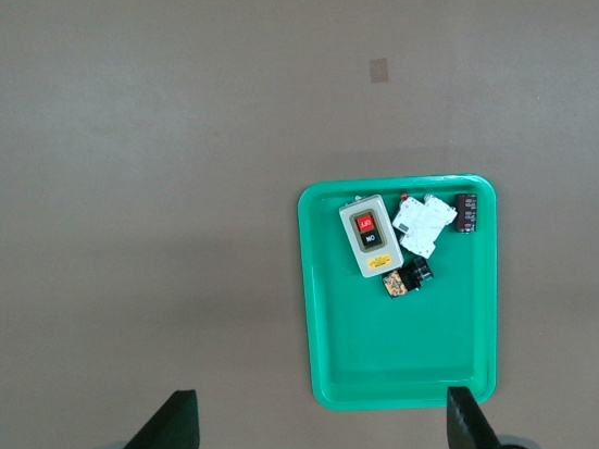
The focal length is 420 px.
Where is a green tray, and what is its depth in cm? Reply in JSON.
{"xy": [383, 352], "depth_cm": 62.4}
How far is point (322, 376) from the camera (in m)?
0.614
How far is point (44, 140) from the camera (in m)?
0.584
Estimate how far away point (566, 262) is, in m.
0.595
